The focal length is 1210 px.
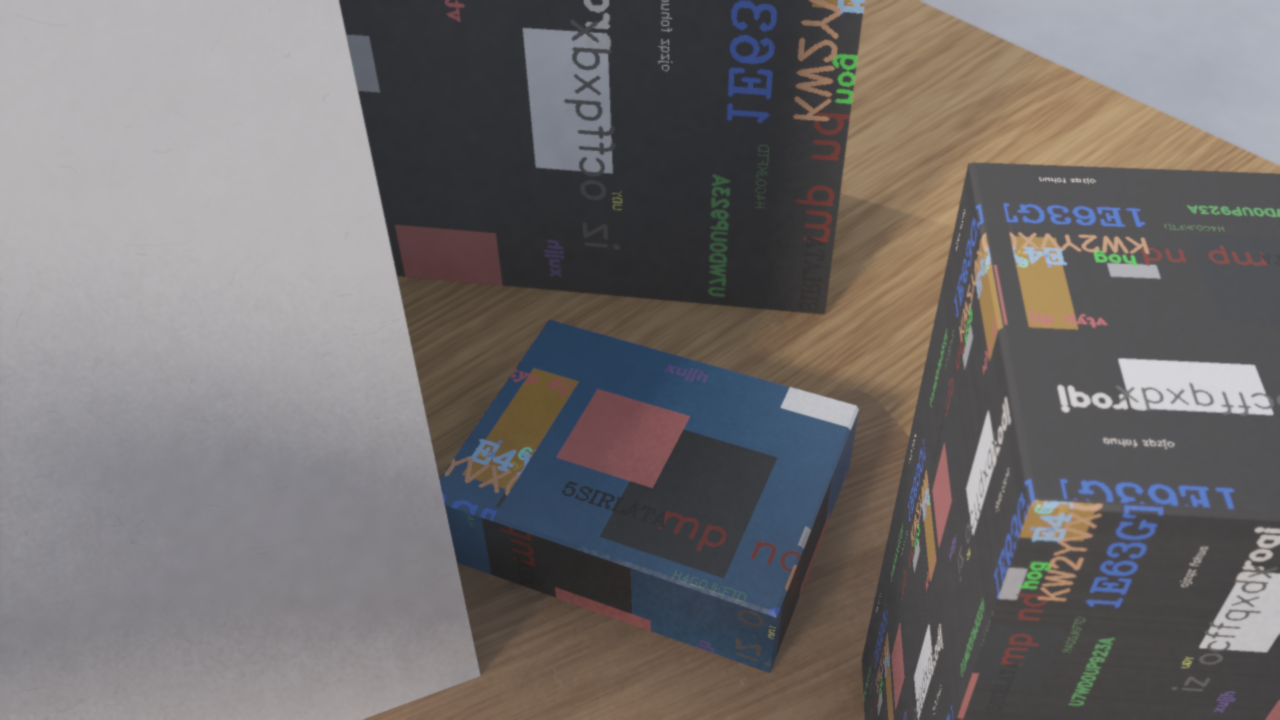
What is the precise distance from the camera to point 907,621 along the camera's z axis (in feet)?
0.743

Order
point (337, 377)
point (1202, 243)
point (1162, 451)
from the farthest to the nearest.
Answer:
point (337, 377) > point (1202, 243) > point (1162, 451)

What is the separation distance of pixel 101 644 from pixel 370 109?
0.176m

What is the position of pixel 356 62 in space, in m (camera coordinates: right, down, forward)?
(-0.080, -0.084, 0.340)

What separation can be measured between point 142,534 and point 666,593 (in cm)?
11.9

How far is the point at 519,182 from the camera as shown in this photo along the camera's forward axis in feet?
1.186

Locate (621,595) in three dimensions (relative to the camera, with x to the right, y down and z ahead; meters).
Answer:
(-0.004, 0.057, 0.293)

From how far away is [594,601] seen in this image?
30.0 centimetres

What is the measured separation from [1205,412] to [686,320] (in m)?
0.238

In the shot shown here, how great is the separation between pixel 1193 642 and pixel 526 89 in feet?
0.776

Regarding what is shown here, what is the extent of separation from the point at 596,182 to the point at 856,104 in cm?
15.2

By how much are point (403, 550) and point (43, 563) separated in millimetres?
67

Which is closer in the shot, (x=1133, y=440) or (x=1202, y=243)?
(x=1133, y=440)

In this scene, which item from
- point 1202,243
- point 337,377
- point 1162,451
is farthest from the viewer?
point 337,377

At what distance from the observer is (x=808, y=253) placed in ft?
1.194

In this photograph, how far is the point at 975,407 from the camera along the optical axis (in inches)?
6.87

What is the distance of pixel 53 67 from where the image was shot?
15.7 centimetres

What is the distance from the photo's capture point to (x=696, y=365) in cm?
32.9

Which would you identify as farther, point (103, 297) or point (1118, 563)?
point (103, 297)

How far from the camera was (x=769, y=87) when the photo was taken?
326mm

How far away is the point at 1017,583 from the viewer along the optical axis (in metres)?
0.152

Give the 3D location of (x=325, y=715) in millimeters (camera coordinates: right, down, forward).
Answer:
(-72, 82, 278)

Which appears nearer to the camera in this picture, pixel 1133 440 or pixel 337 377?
pixel 1133 440
